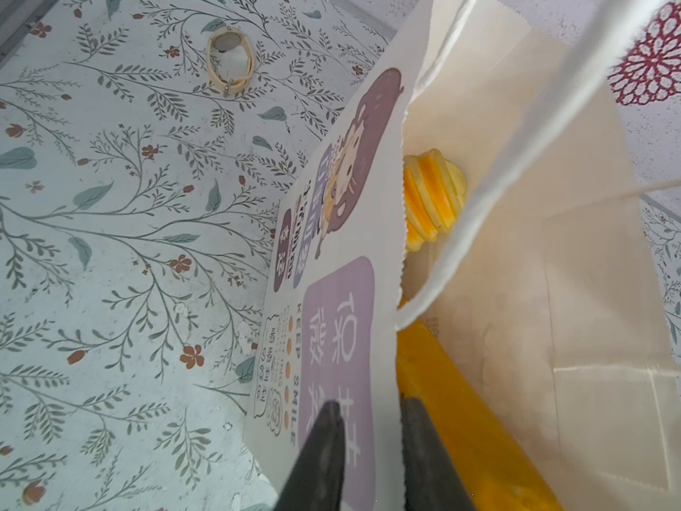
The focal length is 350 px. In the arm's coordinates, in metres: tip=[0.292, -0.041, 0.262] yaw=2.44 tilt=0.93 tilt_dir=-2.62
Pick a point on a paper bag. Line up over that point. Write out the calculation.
Paper bag: at (544, 319)
Spot straight below the gripper: (372, 421)
Gap right in the image ≈ 0.120 m
Gap up in the image ≈ 0.035 m
Image right, in the arm's axes = (cos(yaw), sin(yaw)) = (cos(2.44), sin(2.44)) = (-0.764, 0.645)
Image up, in the arm's axes = (-sin(yaw), cos(yaw)) = (-0.645, -0.764)
Move = gap right × image right + gap up × image up = 0.120 × (-0.764, 0.645) + 0.035 × (-0.645, -0.764) = (-0.114, 0.051) m
Target = tip + move = (0.292, -0.041) + (-0.114, 0.051) = (0.178, 0.010) m
Distance to move = √((-0.114)² + 0.051²) = 0.125 m
Already lined up (within 0.02 m)? 0.125 ≥ 0.02, so no
